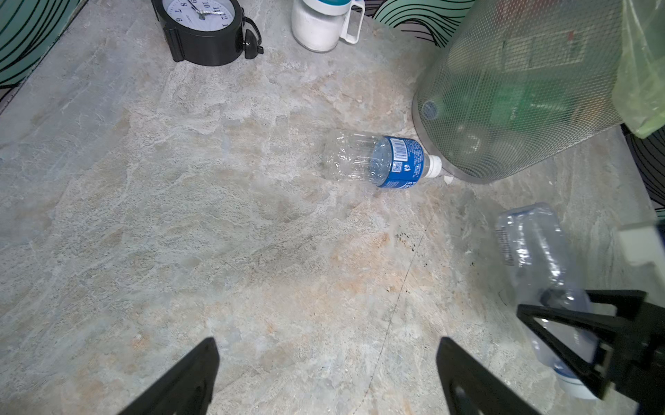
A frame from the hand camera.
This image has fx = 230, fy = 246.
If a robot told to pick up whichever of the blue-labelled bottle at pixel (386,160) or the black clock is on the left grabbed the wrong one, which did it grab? the blue-labelled bottle
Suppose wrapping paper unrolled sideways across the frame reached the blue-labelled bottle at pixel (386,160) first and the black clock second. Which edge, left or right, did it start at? right
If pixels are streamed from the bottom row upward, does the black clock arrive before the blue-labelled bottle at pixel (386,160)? no
